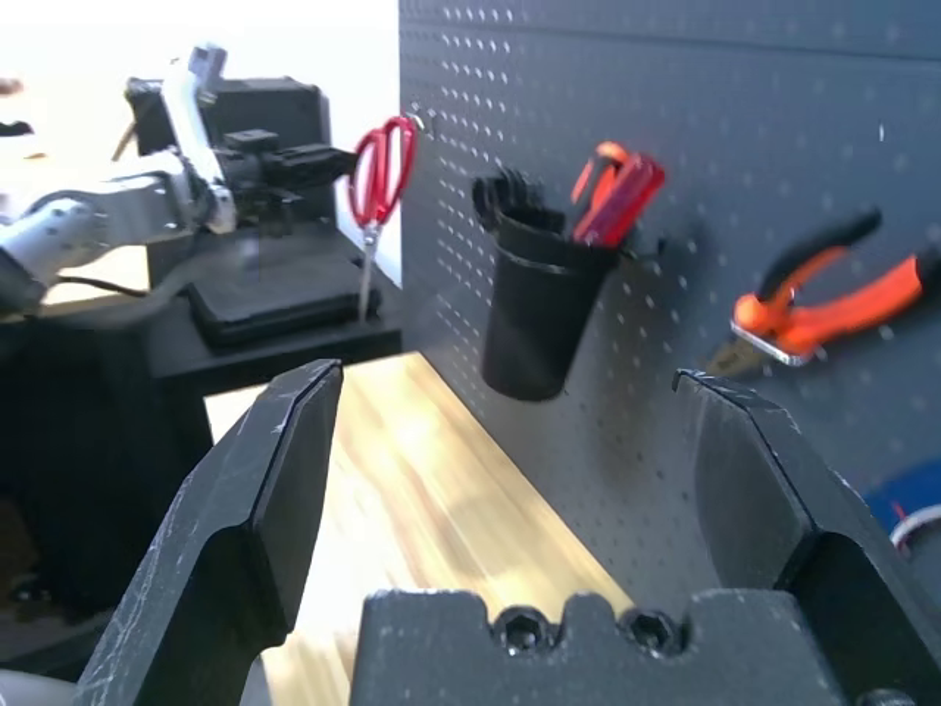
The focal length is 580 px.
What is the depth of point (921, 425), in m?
0.262
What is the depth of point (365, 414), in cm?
70.9
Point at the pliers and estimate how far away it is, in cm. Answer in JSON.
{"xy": [780, 330], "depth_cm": 28.6}
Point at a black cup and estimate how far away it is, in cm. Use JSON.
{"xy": [550, 278], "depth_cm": 34.3}
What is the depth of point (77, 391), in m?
0.806
